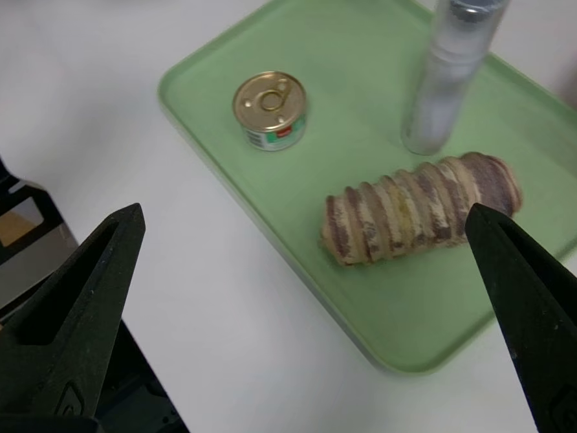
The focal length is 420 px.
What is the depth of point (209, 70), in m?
0.45
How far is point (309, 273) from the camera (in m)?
0.35
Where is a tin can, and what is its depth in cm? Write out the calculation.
Position in the image: (271, 98)
Endpoints: (269, 72), (269, 150)
Span in the image = 150 - 72 = 78 px
True span ~ 7.2 cm
Distance = focal length * true span / span in the image = 420 * 7.2 / 78 = 38.8 cm
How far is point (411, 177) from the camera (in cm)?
31.8
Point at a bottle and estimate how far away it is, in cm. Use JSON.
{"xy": [423, 125], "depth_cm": 33.2}
